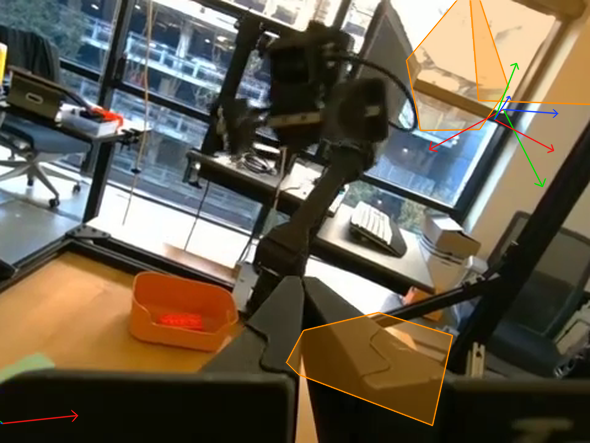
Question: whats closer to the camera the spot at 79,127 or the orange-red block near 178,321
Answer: The orange-red block near 178,321

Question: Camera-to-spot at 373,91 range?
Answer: 1.3 feet

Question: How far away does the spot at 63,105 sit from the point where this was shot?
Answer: 5.9 feet

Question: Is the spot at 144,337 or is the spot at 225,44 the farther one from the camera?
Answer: The spot at 225,44

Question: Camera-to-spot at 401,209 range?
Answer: 11.9 feet

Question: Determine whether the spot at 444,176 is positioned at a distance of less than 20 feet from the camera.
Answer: Yes

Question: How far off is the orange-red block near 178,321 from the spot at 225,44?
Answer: 10.2 feet

